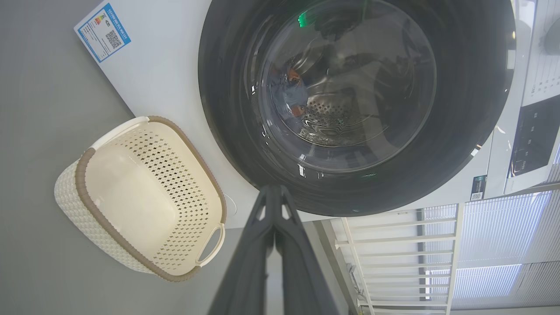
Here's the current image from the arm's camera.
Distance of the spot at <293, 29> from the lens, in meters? 0.338 meters.
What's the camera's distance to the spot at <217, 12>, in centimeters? 30.5 centimeters.
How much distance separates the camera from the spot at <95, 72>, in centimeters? 43.8 centimeters.
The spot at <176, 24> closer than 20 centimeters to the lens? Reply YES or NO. NO.
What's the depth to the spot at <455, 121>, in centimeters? 31.8 centimeters.
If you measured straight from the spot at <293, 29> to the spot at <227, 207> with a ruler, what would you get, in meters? 0.447 meters.
